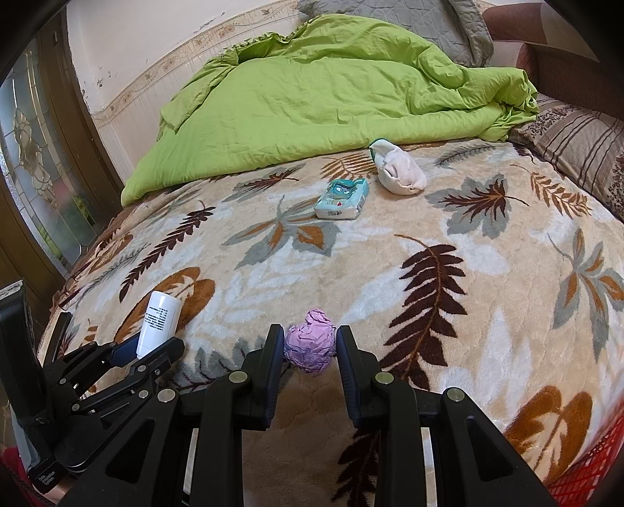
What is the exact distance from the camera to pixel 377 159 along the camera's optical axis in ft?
1.020

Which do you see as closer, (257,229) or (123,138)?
(257,229)

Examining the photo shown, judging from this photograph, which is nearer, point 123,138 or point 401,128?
point 401,128

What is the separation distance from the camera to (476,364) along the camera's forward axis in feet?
0.379

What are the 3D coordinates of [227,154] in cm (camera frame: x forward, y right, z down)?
(51.1, -19.4, -28.0)

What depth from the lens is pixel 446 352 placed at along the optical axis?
0.129 metres

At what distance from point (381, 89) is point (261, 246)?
518 millimetres

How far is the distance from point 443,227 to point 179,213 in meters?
0.429

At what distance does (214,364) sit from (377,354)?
12.3cm

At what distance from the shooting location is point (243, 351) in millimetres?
173

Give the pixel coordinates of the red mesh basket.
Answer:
(585, 473)

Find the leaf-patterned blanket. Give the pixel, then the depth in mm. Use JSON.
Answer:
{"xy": [487, 312], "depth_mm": 137}

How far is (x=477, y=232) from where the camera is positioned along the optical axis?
0.200 meters

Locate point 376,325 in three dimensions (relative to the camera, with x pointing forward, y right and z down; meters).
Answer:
(0.161, 0.048, 0.039)

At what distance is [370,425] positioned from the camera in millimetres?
65

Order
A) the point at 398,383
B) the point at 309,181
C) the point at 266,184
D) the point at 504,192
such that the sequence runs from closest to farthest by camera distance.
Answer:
1. the point at 398,383
2. the point at 504,192
3. the point at 309,181
4. the point at 266,184

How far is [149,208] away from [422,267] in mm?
669

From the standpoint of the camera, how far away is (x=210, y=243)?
31.8 cm

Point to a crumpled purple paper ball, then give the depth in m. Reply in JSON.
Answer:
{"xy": [311, 346], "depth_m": 0.112}

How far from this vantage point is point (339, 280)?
0.205 metres
